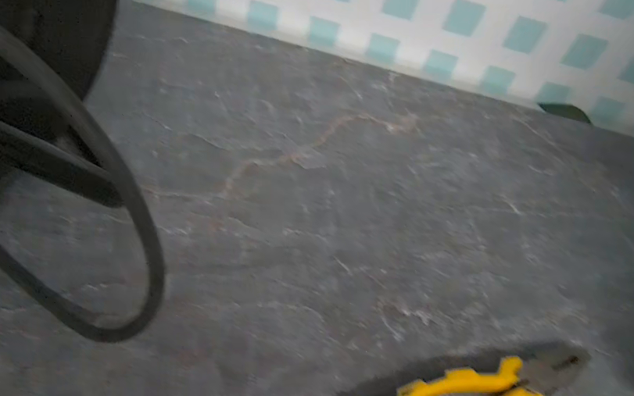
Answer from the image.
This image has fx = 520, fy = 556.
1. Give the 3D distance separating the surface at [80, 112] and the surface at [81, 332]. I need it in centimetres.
Approximately 14.5 centimetres.
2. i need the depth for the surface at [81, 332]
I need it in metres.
Around 0.264 metres.
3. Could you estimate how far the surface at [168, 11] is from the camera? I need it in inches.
It's 18.6 inches away.
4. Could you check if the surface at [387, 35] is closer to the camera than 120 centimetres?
Yes
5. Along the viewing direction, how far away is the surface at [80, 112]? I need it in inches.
It's 6.5 inches away.
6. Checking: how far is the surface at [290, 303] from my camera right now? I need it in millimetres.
Approximately 333 millimetres.
